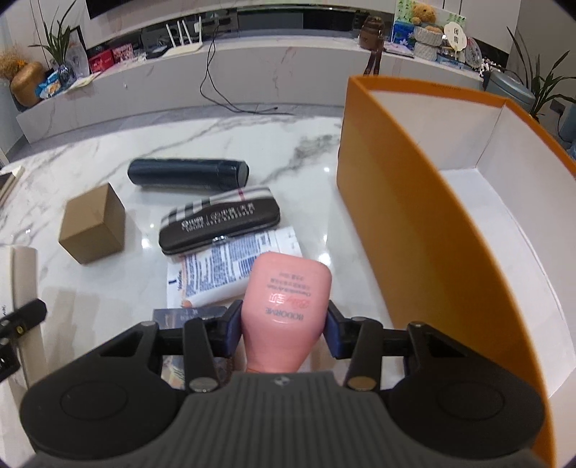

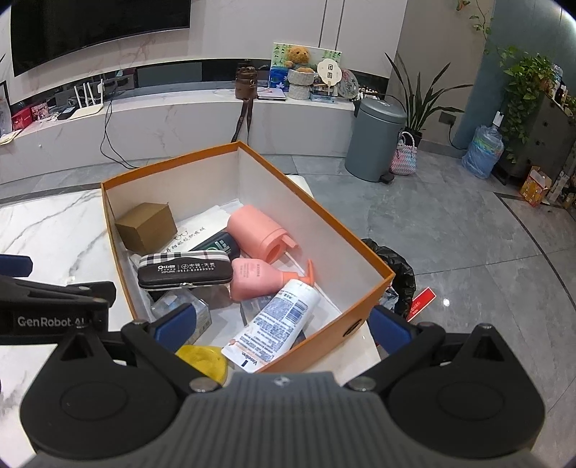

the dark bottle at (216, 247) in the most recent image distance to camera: 33 centimetres.
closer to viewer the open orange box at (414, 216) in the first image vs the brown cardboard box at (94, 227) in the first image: The open orange box.
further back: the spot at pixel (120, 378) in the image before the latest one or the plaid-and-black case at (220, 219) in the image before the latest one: The plaid-and-black case at (220, 219) in the image before the latest one.
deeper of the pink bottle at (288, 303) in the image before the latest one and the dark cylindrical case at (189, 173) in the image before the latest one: The dark cylindrical case.
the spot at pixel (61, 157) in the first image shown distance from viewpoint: 36 centimetres.
